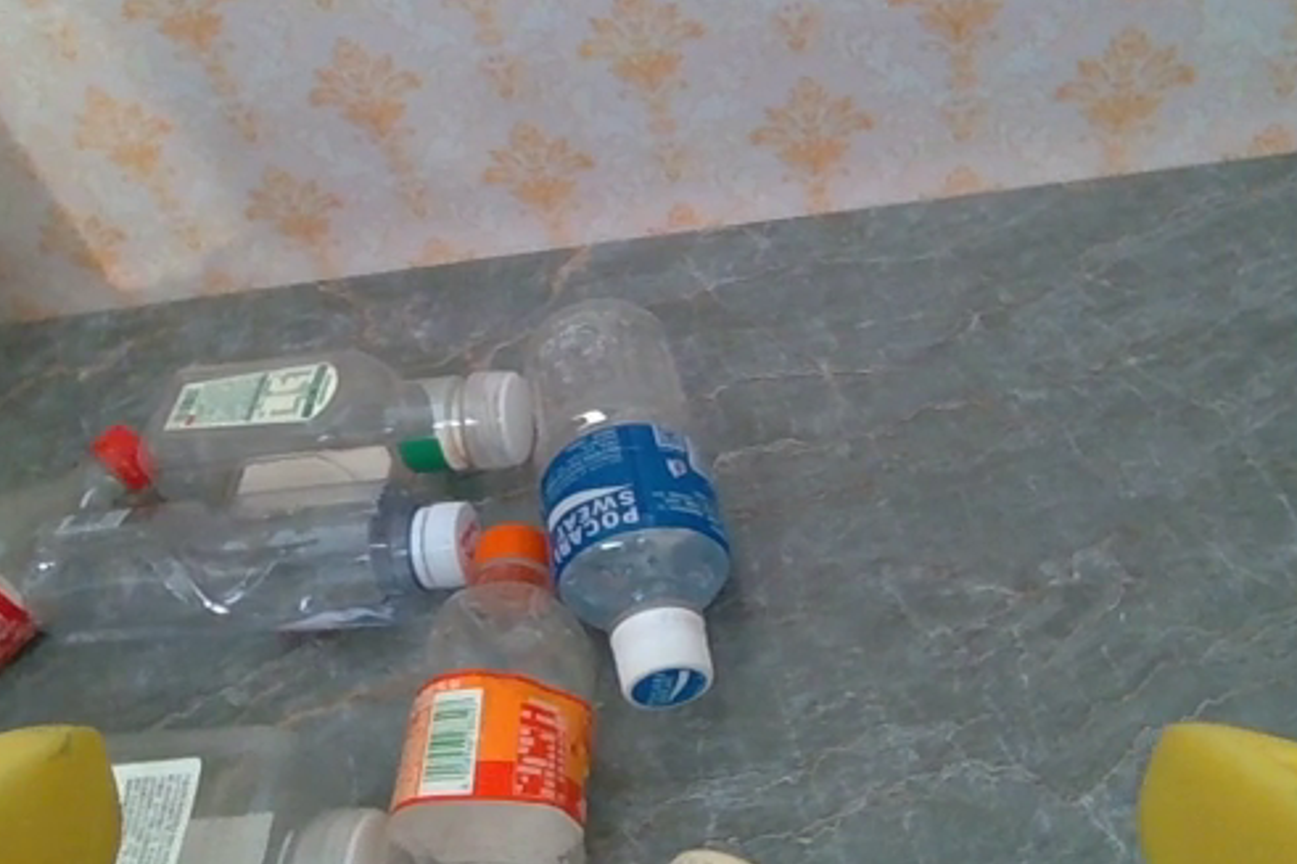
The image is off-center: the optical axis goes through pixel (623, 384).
Roughly where is the blue-labelled bottle relative to the camera, in cm? Use x right, y up, z backward for the axes and give x, y, z.
Answer:
(0.6, -5.3, -33.9)
